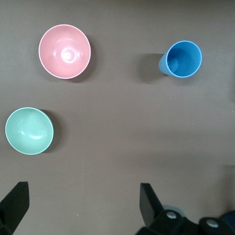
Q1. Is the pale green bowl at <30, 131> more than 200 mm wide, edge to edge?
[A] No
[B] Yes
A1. A

